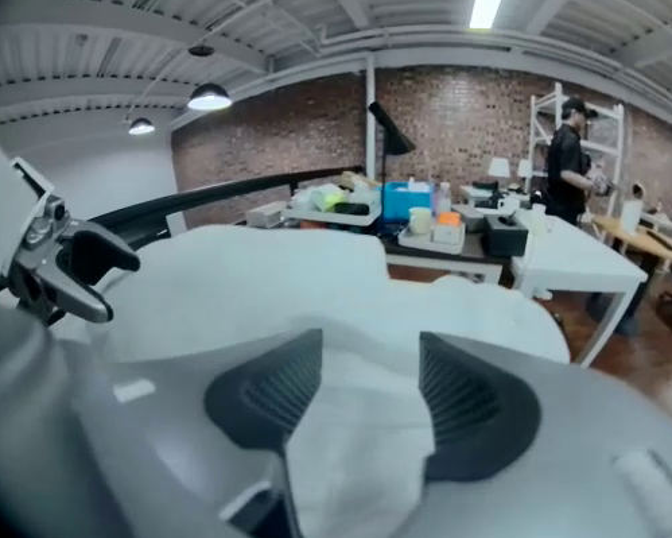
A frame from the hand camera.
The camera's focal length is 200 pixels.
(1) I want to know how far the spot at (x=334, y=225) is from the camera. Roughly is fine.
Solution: 76 cm
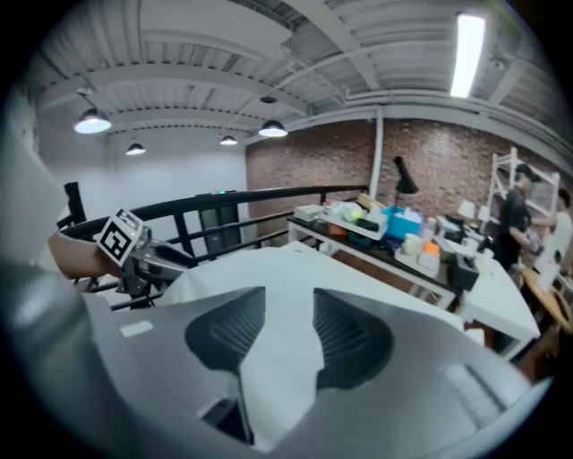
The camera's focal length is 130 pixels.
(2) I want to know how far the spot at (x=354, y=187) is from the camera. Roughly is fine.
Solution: 204 cm
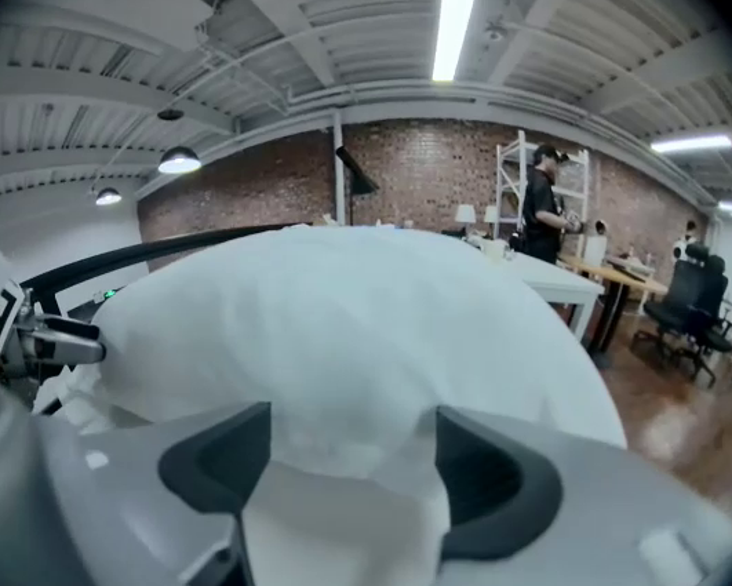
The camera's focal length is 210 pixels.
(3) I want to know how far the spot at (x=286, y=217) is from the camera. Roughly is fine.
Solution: 302 cm
